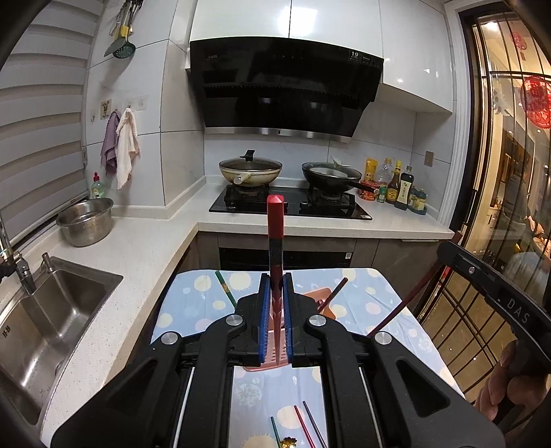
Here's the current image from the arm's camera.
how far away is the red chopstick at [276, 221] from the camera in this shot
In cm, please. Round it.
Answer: Looks like 10 centimetres.
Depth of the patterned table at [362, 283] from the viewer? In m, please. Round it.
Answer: Roughly 0.62 metres.
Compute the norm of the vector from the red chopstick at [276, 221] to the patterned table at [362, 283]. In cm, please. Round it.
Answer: Around 62 centimetres.
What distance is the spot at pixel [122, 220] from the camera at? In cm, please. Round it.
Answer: It's 75 centimetres away.
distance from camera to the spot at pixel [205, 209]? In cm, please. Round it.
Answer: Around 92 centimetres.
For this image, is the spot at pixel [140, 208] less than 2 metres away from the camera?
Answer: yep
